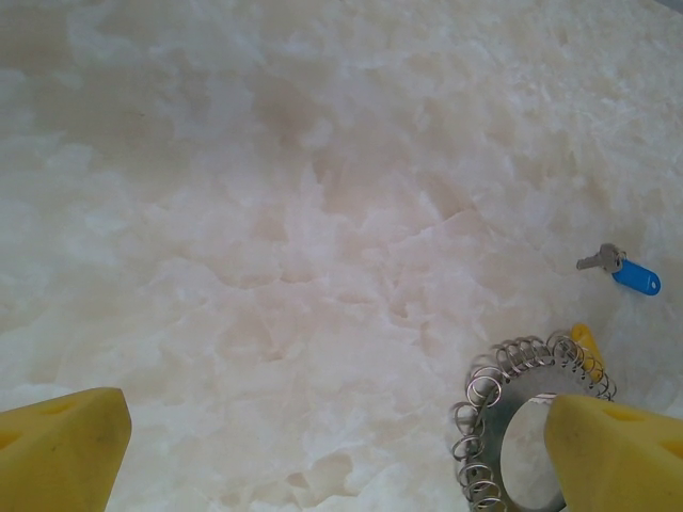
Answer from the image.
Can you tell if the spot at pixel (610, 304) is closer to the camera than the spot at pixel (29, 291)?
No
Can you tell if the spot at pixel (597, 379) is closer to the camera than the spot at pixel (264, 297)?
No
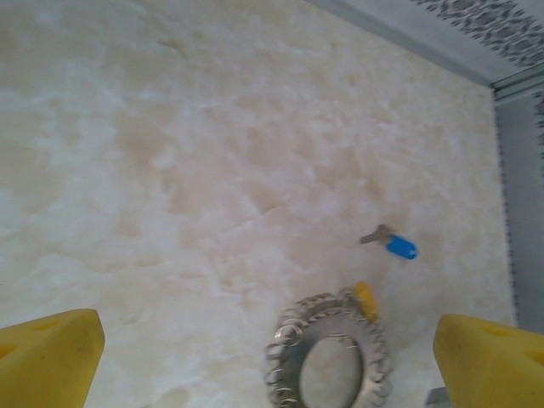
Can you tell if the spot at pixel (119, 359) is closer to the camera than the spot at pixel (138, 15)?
Yes
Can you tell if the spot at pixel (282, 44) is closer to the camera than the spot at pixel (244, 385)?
No
